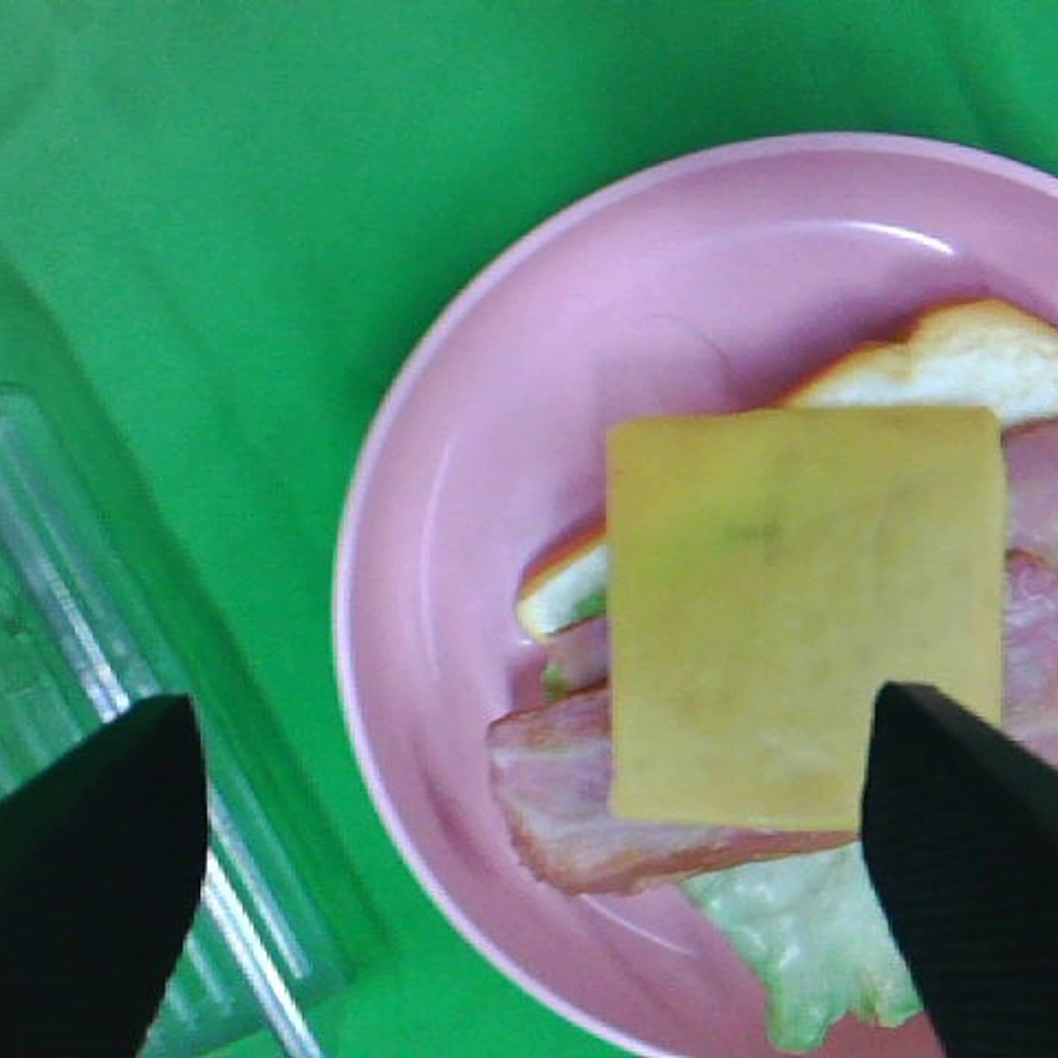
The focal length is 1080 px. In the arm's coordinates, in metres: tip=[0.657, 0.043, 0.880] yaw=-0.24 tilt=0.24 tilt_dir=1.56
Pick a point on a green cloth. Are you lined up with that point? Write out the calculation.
Green cloth: at (186, 219)
Spot straight below the gripper: (550, 549)
Offset right in the picture ≈ -0.090 m
Offset up in the picture ≈ 0.074 m
Picture right, in the arm's axes = (cos(yaw), sin(yaw)) = (cos(-0.24), sin(-0.24)) = (0.971, -0.238)
Picture up, in the arm's axes = (-sin(yaw), cos(yaw)) = (0.238, 0.971)
Move = offset right * picture right + offset up * picture up = -0.090 * (0.971, -0.238) + 0.074 * (0.238, 0.971) = (-0.070, 0.093) m
Target = tip + move = (0.657, 0.043) + (-0.070, 0.093) = (0.587, 0.136) m
Distance to move = sqrt((-0.070)^2 + 0.093^2) = 0.116 m
Lined up (within 0.02 m)? 0.116 >= 0.02, so no
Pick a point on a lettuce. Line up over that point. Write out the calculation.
Lettuce: at (803, 915)
Spot straight below the gripper: (550, 549)
Offset right in the picture ≈ 0.054 m
Offset up in the picture ≈ -0.070 m
Picture right, in the arm's axes = (cos(yaw), sin(yaw)) = (cos(-0.24), sin(-0.24)) = (0.971, -0.238)
Picture up, in the arm's axes = (-sin(yaw), cos(yaw)) = (0.238, 0.971)
Move = offset right * picture right + offset up * picture up = 0.054 * (0.971, -0.238) + (-0.070) * (0.238, 0.971) = (0.036, -0.081) m
Target = tip + move = (0.657, 0.043) + (0.036, -0.081) = (0.693, -0.038) m
Distance to move = sqrt(0.036^2 + (-0.081)^2) = 0.089 m
Lined up already (within 0.02 m)? 0.089 >= 0.02, so no
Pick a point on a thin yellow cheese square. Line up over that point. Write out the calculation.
Thin yellow cheese square: at (807, 556)
Spot straight below the gripper: (550, 549)
Offset right in the picture ≈ 0.052 m
Offset up in the picture ≈ 0.005 m
Picture right, in the arm's axes = (cos(yaw), sin(yaw)) = (cos(-0.24), sin(-0.24)) = (0.971, -0.238)
Picture up, in the arm's axes = (-sin(yaw), cos(yaw)) = (0.238, 0.971)
Move = offset right * picture right + offset up * picture up = 0.052 * (0.971, -0.238) + 0.005 * (0.238, 0.971) = (0.052, -0.008) m
Target = tip + move = (0.657, 0.043) + (0.052, -0.008) = (0.709, 0.035) m
Distance to move = sqrt(0.052^2 + (-0.008)^2) = 0.053 m
Lined up already (within 0.02 m)? 0.053 >= 0.02, so no
